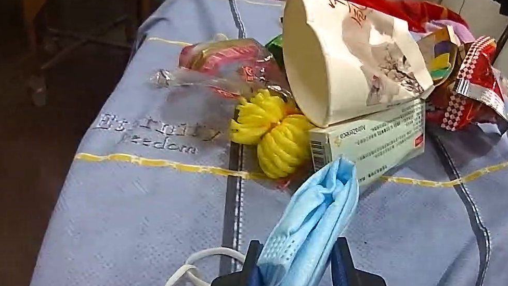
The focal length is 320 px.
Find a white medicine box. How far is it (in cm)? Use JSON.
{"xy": [372, 143], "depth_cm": 17.8}
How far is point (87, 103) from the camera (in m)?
0.874
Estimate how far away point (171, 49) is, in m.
0.261
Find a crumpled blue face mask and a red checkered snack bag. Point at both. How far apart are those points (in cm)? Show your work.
Crumpled blue face mask: pixel (314, 221), depth ≈ 11.9 cm
Red checkered snack bag: pixel (470, 91), depth ≈ 19.0 cm
Offset across the image ≈ 13.1 cm
Depth offset = 19.0 - 11.9 = 7.1 cm
Distance = sqrt(offset across the image^2 + depth offset^2) = sqrt(13.1^2 + 7.1^2) = 14.9 cm
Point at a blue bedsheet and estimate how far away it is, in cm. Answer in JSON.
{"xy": [132, 200], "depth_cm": 15.1}
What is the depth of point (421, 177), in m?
0.225
